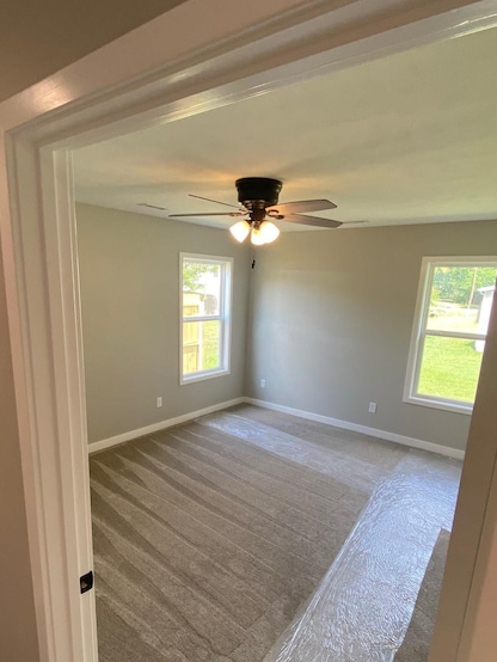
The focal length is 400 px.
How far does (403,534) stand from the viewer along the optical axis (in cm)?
275

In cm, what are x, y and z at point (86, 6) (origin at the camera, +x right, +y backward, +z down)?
(-27, -72, -53)

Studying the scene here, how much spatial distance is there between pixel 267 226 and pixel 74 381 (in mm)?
1898

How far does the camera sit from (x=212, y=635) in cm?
182

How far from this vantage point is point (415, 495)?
3312 mm

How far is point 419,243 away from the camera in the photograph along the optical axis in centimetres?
431

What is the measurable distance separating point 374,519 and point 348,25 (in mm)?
3141

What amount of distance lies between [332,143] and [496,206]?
2122 millimetres

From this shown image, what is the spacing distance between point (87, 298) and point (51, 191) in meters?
2.96

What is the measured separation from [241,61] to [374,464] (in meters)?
3.93

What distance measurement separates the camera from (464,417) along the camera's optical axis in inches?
161

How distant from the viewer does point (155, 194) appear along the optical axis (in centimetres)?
319

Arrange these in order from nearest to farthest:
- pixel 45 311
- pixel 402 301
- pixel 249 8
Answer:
pixel 249 8, pixel 45 311, pixel 402 301

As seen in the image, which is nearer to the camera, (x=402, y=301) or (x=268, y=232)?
(x=268, y=232)

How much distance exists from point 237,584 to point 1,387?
1.88 m

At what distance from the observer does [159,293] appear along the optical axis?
4.39 metres

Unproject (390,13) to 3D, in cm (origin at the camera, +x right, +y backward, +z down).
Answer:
(16, -50, -34)

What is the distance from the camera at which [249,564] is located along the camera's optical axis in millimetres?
2348

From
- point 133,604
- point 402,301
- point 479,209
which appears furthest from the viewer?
point 402,301

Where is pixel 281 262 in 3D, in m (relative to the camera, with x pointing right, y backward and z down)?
(0.41, -5.28, -0.83)

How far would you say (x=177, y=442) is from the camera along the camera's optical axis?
13.6 feet

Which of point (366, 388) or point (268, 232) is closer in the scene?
point (268, 232)
